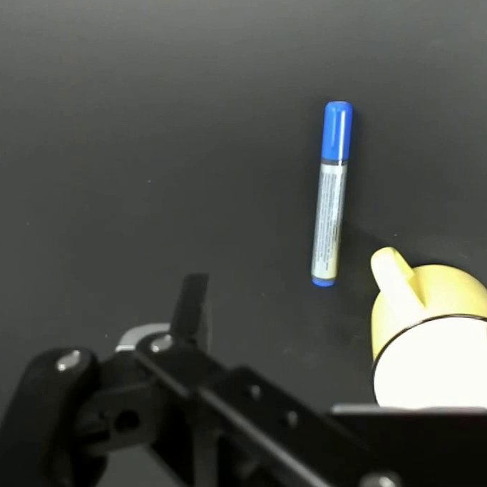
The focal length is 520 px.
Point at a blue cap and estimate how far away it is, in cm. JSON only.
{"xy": [336, 117], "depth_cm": 33.6}
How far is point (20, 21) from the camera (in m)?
0.36
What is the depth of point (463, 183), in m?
0.35
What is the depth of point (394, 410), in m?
0.10
